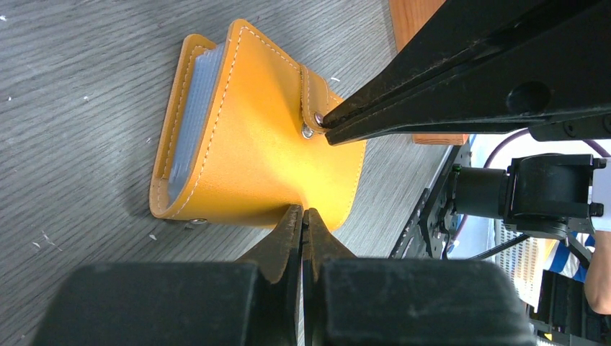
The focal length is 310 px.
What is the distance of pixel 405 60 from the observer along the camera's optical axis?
97mm

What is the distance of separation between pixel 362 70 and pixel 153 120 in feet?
0.525

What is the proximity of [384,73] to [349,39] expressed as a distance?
12.3cm

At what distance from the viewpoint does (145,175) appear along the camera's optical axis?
0.377ft

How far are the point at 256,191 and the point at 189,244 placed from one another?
38mm

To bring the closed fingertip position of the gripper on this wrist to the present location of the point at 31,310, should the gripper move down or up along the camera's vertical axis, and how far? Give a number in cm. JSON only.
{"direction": "down", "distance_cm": 2.3}

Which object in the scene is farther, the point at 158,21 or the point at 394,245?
the point at 394,245

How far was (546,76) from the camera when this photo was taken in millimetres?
69

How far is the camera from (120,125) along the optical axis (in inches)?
4.21

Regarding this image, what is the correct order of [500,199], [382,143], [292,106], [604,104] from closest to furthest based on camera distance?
1. [604,104]
2. [292,106]
3. [382,143]
4. [500,199]

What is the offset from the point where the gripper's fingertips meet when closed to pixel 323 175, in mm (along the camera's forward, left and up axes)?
(4, -12, 18)

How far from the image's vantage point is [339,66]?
0.205 m

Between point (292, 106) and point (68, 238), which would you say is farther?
point (292, 106)

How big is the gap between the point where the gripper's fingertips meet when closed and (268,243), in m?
0.055

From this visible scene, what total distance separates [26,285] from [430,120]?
0.429 feet

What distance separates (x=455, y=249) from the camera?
1.502 ft

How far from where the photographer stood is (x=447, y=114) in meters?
0.091

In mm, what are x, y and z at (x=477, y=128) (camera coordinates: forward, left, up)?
(124, -69, 19)

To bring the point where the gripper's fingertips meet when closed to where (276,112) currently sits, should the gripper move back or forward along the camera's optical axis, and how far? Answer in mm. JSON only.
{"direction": "back", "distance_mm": 24}

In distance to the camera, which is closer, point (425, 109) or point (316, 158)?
point (425, 109)

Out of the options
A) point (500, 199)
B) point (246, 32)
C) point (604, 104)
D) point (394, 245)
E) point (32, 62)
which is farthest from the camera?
point (500, 199)

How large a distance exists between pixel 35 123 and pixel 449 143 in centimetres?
29.7

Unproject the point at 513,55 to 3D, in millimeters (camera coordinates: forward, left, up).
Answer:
(73, -49, 28)

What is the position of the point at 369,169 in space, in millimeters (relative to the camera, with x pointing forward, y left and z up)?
(250, -52, 5)

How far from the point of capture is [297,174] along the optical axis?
0.139 metres

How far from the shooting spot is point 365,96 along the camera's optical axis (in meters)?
0.114
